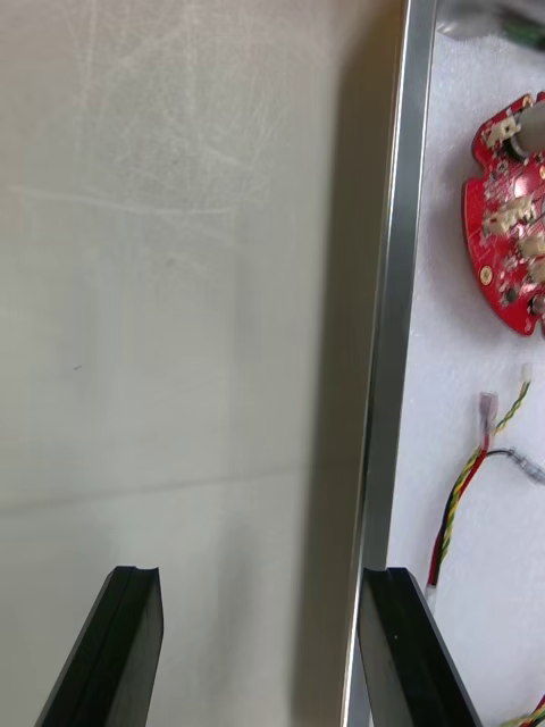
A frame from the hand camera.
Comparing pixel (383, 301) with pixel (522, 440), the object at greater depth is pixel (522, 440).
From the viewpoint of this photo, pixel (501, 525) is 21.2 cm away.
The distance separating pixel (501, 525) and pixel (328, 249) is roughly 15.6 cm.
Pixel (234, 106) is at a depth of 14.9 cm.
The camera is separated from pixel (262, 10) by 14.8 cm.
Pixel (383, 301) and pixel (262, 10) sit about 10.5 cm from each other.
